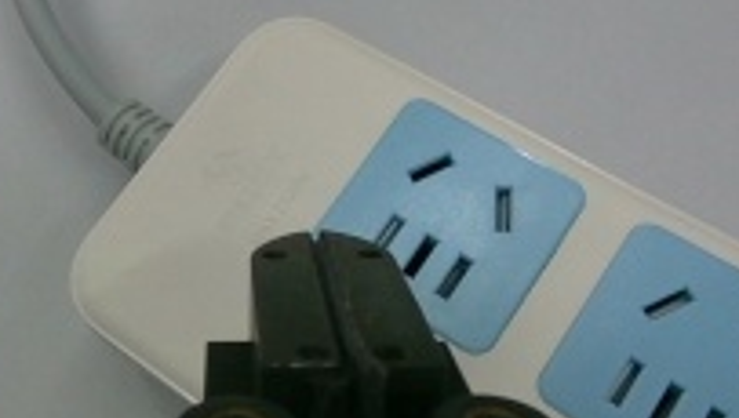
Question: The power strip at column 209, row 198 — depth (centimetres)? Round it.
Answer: Approx. 14cm

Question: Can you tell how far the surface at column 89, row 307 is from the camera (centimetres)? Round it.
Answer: Approx. 13cm

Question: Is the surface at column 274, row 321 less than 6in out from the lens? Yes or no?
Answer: Yes

